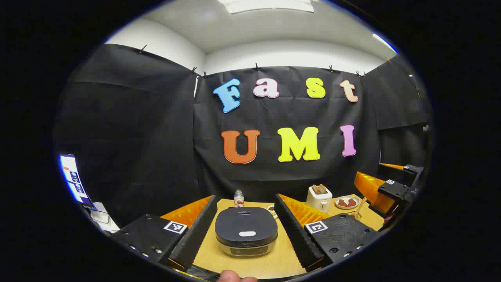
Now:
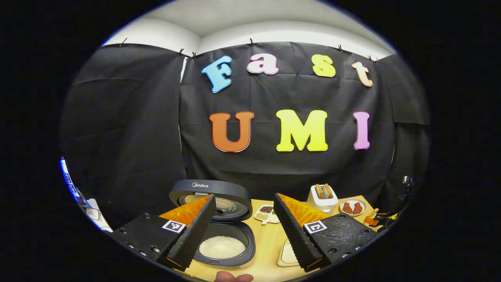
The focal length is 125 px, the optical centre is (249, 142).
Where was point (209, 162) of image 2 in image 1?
[220, 173]
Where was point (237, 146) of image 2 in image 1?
[245, 158]
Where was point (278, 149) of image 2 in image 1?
[279, 159]
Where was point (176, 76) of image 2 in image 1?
[190, 94]
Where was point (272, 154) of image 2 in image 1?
[274, 164]
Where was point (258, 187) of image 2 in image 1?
[263, 192]
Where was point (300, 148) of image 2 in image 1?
[298, 158]
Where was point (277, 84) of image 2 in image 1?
[278, 106]
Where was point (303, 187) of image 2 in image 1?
[301, 189]
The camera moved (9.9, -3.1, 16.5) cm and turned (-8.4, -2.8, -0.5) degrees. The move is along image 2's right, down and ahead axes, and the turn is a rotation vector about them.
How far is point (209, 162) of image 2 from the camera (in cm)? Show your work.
In image 1: (220, 173)
Lens distortion: too large to triangulate
Depth ≈ 87.7 cm
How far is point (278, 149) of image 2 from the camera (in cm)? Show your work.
In image 1: (279, 159)
Lens distortion: small
Corrected for the turn = (279, 159) rotated by (8.4, 2.8, 0.5) degrees = (285, 141)
Disparity in y = 141 − 149 = -8 px, too small to triangulate
Depth ≈ 78.4 cm
